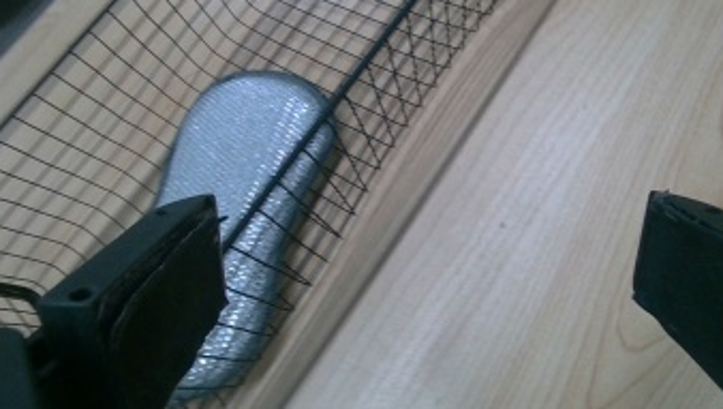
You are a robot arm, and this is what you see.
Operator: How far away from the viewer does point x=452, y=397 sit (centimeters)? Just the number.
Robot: 19.0
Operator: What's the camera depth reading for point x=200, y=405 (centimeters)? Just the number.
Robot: 22.3
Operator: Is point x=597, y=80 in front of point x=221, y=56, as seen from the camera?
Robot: yes
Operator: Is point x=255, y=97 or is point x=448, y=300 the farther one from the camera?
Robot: point x=255, y=97
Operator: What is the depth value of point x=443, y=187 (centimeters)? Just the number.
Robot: 22.1
